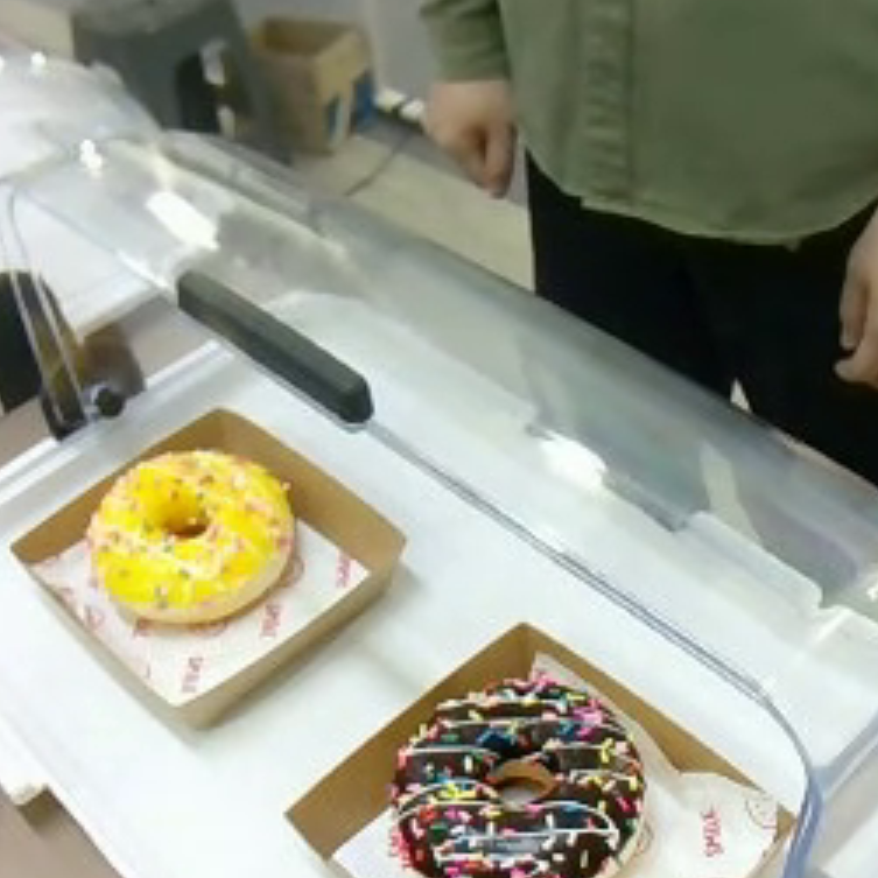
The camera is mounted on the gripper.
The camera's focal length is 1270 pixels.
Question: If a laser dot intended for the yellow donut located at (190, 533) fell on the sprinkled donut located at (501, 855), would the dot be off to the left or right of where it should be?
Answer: right

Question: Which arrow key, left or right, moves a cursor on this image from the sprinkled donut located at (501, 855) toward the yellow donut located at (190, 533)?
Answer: left

